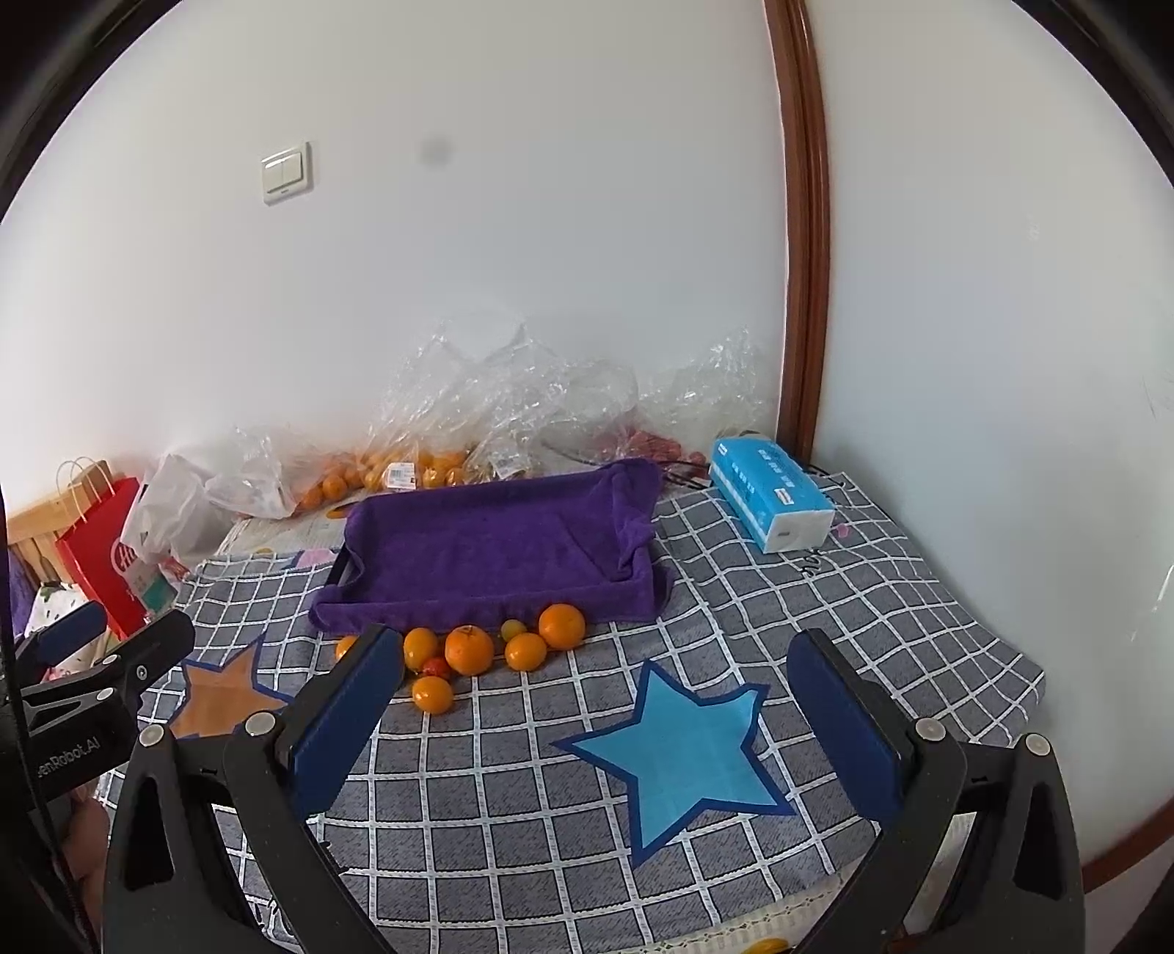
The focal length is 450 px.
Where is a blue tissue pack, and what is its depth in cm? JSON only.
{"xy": [780, 505], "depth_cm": 43.2}
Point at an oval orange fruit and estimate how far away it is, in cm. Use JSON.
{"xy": [527, 647], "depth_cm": 35.0}
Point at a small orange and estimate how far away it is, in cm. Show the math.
Location: (560, 624)
Edges: (538, 627), (585, 627)
Span in the image = 585 − 538 = 47 px
Actual span ≈ 3.9 cm
Depth = focal length × actual span / span in the image = 450 × 3.9 / 47 = 37.3 cm
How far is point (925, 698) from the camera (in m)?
0.271
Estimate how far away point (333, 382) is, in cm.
60.8
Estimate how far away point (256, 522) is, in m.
0.555
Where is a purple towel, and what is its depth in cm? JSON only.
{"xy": [483, 555], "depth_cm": 48.1}
